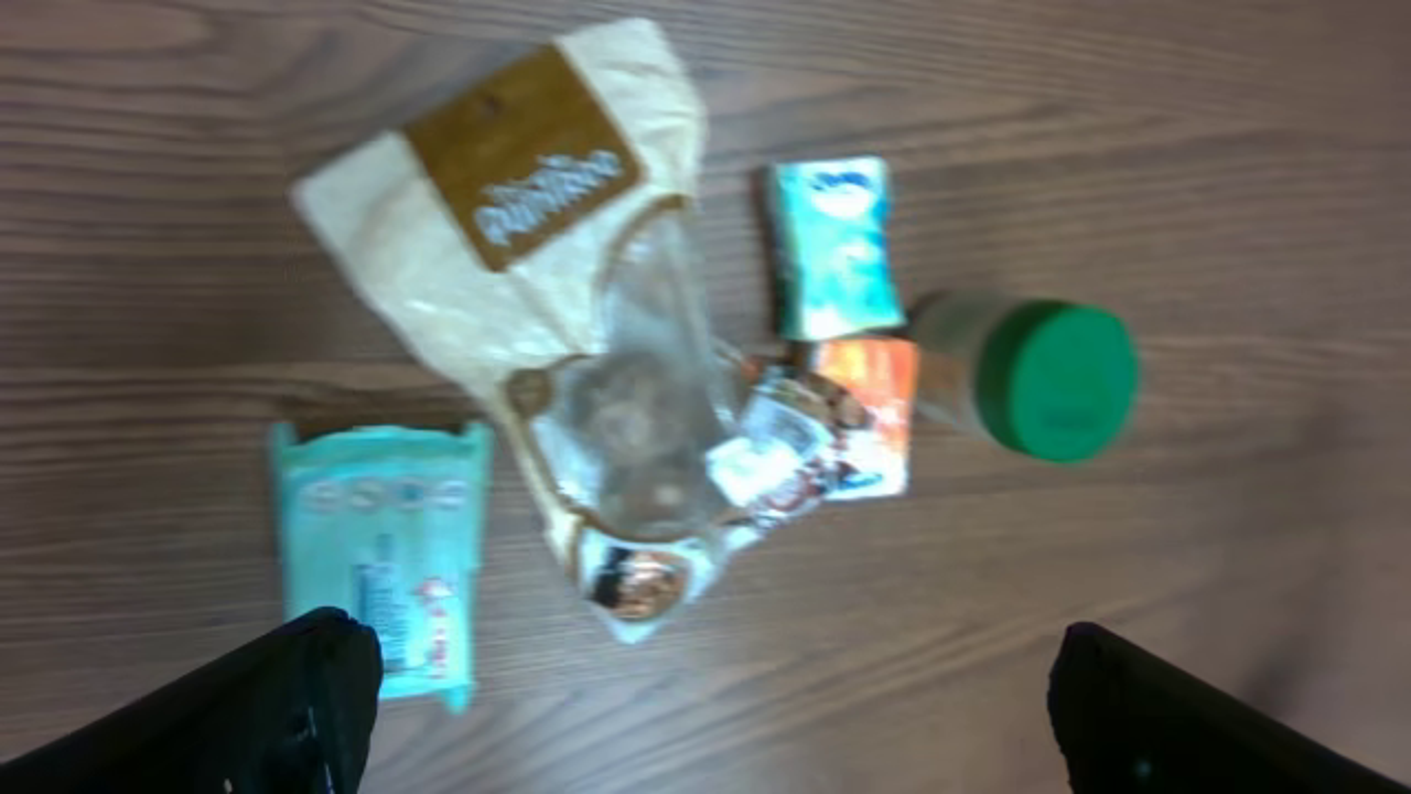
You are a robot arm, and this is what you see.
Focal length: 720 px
(1) If something is placed just left of the jar in the picture, is it on the side of the jar that faces the teal wipes pack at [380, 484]?
a) yes
b) no
Solution: a
(2) Which has fewer pixel columns between it and the image's right edge: the teal wipes pack or the jar?
a) the teal wipes pack
b) the jar
Solution: b
